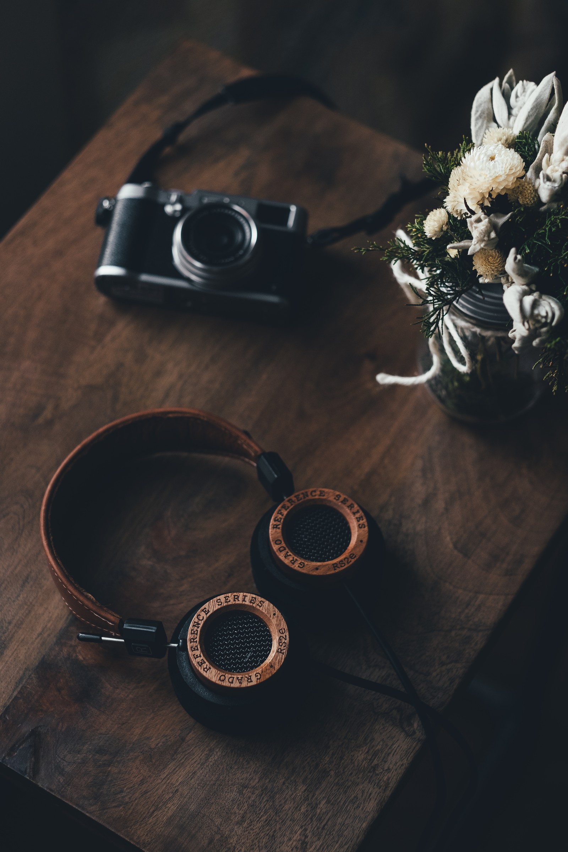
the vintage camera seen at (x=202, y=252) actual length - 12 cm.
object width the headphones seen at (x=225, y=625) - 17 cm.
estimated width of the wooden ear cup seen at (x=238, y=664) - 6 cm.
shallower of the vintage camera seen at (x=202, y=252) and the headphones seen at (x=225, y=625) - The headphones.
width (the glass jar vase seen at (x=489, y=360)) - 7 cm.
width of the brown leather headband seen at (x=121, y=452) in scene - 12 cm.
